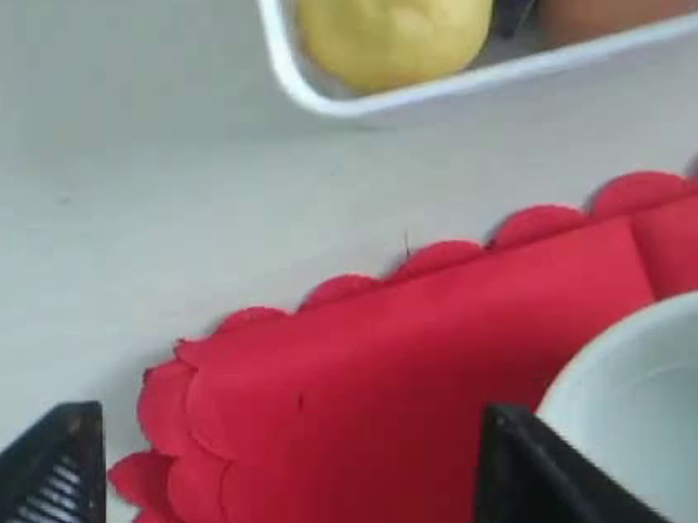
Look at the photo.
<question>For the red cloth near (303, 487), what's the left/right correction for the gripper, in meters? Format: JSON Positive means right.</question>
<answer>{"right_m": 0.004}</answer>
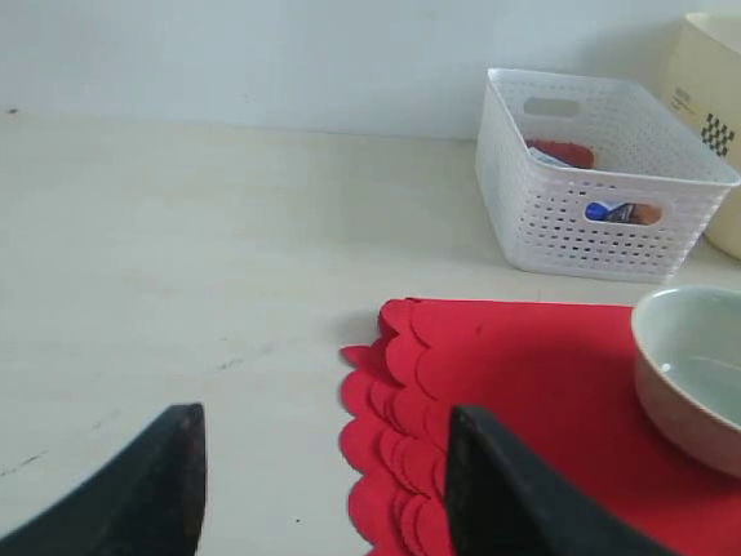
<question>For the bowl near (684, 328), what's the left/right correction for the gripper, in meters? Format: JSON Positive means right.</question>
<answer>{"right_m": 0.211}</answer>
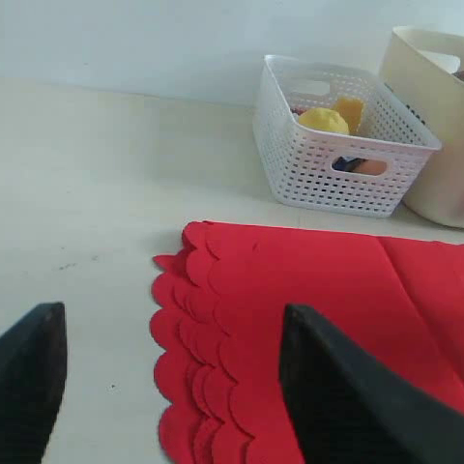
<question>For the red cloth near (405, 297), what's the left/right correction for the gripper, in meters? Format: JSON Count right as positive.</question>
<answer>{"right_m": 0.188}</answer>
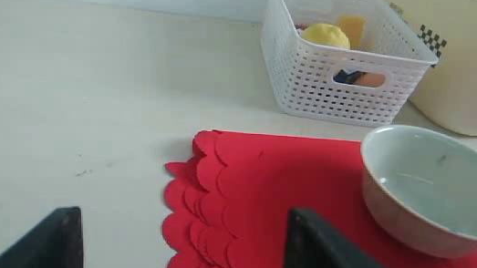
<question>For the red cloth near (231, 197), what's the left/right correction for the gripper, in meters? Format: JSON Count right as positive.</question>
<answer>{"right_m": 0.037}</answer>
